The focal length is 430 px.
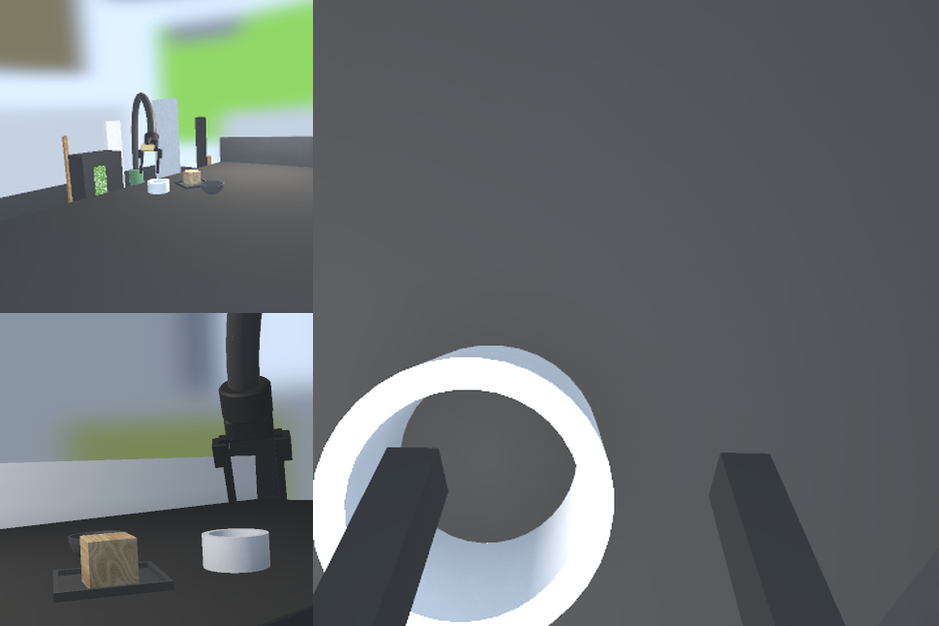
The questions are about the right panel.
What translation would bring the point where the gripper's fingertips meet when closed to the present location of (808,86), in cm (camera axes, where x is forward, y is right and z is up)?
(10.5, 9.3, 13.9)

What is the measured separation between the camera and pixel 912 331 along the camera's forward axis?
0.213 metres

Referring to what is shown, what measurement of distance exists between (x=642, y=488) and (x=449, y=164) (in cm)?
16.5

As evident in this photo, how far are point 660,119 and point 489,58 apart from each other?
0.078m

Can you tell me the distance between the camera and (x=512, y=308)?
0.186 m

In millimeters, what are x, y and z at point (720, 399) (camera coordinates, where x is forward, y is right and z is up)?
(200, 42, -39)

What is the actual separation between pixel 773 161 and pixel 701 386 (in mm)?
107

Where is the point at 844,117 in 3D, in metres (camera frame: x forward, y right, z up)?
(0.208, 0.100, 0.089)

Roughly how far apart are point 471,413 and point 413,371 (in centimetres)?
5.5

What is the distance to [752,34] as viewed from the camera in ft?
0.658

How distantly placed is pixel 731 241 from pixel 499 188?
105 millimetres

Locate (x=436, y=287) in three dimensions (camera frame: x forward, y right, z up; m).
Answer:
(0.181, -0.082, 0.011)

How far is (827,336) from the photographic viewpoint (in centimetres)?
20.7

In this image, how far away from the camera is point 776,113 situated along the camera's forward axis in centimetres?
20.3

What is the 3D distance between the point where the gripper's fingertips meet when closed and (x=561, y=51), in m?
0.175

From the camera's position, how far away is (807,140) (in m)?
0.205

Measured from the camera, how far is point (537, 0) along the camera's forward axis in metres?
0.186

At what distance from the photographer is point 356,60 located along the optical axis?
175mm

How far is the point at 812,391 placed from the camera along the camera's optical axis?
0.206 meters

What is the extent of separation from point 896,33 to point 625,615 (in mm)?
293
